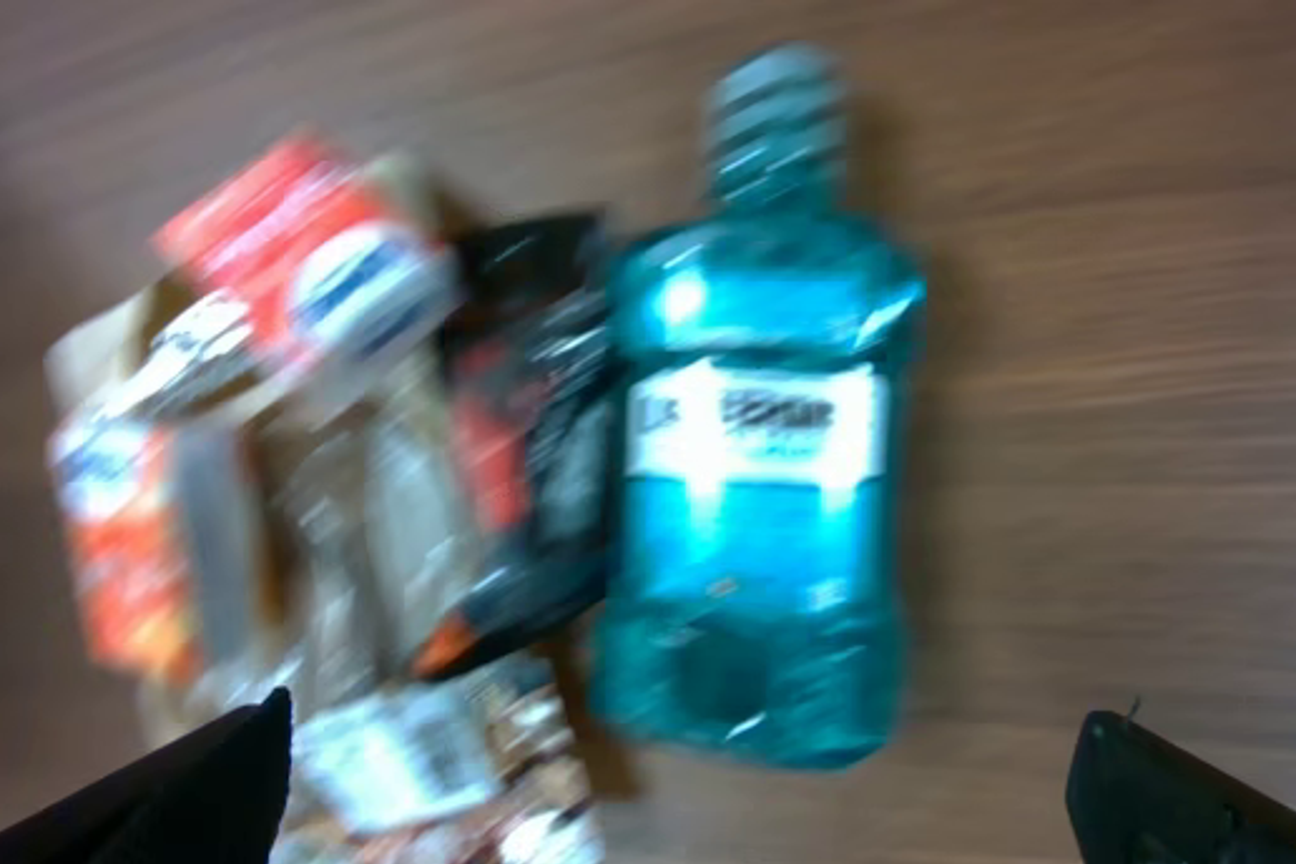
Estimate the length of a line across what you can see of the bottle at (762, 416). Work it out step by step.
Physical size: about 17.5 cm
Edge pixels: (749, 760), (776, 47)
Apparent size = sqrt((776 - 749)^2 + (760 - 47)^2) = 714 px
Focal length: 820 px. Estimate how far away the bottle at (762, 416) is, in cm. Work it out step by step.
Distance = focal length * physical size / apparent size = 820 * 17.5 / 714 = 20.1 cm
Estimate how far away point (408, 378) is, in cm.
24.2
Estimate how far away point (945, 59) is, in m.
0.216
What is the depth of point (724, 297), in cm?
19.5
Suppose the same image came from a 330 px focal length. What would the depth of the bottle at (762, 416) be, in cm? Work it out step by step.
Distance = focal length * physical size / apparent size = 330 * 17.5 / 714 = 8.1 cm
